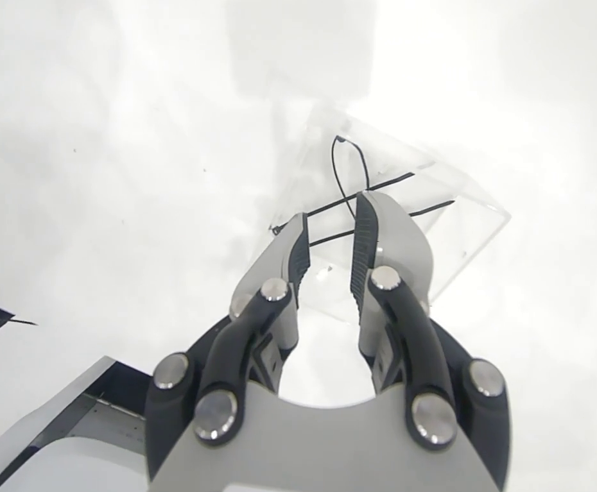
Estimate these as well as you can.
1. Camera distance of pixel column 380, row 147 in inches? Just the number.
5.6
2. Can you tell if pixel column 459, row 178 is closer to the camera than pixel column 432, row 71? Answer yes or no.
No.
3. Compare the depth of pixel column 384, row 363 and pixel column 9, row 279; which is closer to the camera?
pixel column 384, row 363
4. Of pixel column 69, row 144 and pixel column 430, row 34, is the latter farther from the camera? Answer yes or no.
No.
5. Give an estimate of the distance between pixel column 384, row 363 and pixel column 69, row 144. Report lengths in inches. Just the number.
8.1
